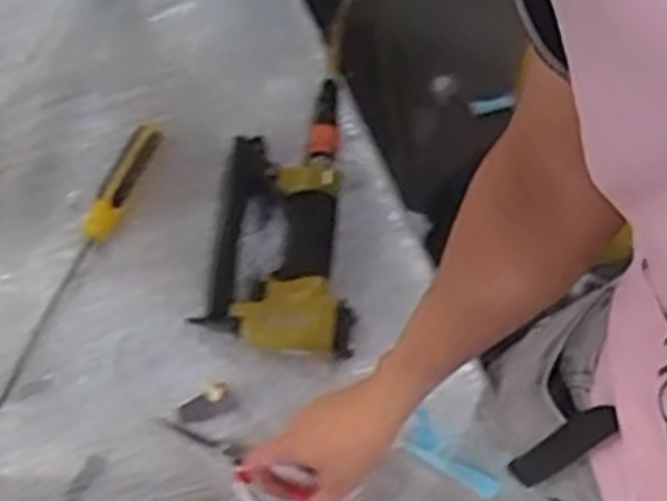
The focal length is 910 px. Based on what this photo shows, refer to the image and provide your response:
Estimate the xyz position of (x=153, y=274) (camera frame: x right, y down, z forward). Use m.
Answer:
(-0.161, 0.022, 0.833)

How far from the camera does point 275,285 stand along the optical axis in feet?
2.597

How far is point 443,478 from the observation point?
30.53 inches

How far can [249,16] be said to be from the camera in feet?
3.023

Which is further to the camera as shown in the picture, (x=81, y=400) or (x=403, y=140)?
(x=403, y=140)

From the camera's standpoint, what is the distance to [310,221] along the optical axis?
0.805 metres

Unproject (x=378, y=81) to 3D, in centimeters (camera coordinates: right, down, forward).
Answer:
(8.2, -29.8, 163.8)

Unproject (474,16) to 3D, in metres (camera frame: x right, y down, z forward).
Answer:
(0.269, -0.441, 1.739)

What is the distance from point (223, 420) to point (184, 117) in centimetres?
28.8

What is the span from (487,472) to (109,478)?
0.325m

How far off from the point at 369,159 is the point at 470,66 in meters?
0.943

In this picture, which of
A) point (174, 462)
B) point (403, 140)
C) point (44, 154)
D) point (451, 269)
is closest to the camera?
point (451, 269)

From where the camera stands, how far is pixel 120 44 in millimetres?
902

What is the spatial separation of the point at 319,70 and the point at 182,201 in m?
0.186

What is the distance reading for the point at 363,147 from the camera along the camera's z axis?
87.1 centimetres

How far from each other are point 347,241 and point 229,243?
4.16 inches

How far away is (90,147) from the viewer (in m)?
0.873

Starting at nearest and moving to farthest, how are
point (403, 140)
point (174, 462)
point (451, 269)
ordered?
1. point (451, 269)
2. point (174, 462)
3. point (403, 140)

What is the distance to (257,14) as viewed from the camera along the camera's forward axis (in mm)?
922

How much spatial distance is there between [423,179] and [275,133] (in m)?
0.681

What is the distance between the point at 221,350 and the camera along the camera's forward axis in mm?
811

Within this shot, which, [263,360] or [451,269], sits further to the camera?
[263,360]
